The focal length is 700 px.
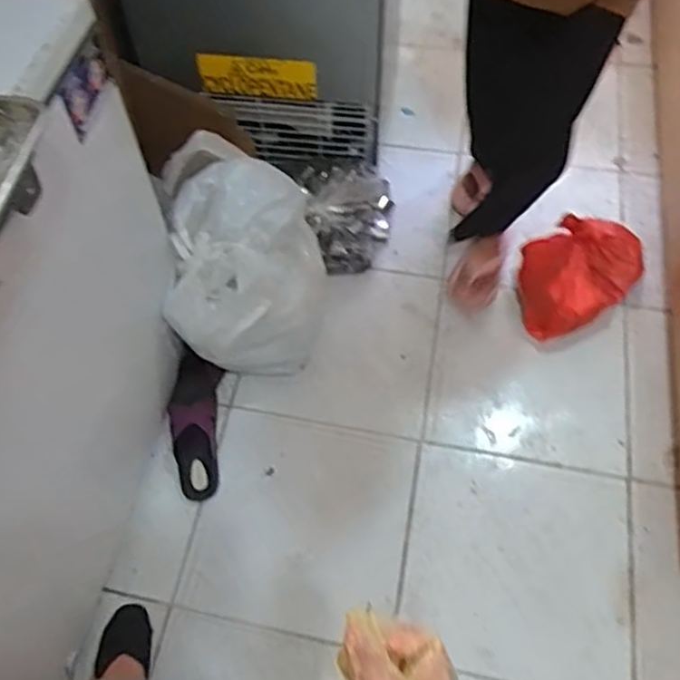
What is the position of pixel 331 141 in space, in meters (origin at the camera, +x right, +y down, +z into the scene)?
(-0.019, -0.445, 1.540)

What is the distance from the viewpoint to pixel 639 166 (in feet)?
5.541

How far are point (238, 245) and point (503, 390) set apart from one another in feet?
2.046

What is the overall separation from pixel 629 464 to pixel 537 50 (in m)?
0.782

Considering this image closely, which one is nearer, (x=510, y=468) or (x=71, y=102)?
(x=71, y=102)

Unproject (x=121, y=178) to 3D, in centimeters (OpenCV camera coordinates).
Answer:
(-34.3, -25.3, 106.2)

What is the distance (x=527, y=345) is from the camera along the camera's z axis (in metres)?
1.483

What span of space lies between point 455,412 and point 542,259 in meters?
0.366

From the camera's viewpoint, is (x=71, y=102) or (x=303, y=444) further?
(x=303, y=444)

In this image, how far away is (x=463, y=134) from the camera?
1733 millimetres

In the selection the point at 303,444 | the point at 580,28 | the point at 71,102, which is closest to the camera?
the point at 71,102

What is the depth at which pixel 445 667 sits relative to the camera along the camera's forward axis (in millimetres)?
410

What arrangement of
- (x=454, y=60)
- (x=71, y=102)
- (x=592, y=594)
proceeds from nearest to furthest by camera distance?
1. (x=71, y=102)
2. (x=592, y=594)
3. (x=454, y=60)

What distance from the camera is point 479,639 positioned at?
4.178ft

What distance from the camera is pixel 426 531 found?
1296mm

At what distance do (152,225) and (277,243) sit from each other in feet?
0.740

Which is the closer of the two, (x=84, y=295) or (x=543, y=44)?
(x=84, y=295)

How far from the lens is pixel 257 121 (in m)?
1.521

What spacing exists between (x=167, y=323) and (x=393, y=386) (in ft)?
1.599

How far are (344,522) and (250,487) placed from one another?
0.194 meters

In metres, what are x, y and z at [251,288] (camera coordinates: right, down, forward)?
(-0.162, -0.095, 1.266)

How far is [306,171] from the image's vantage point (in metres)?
1.597

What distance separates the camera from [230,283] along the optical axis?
4.102 ft
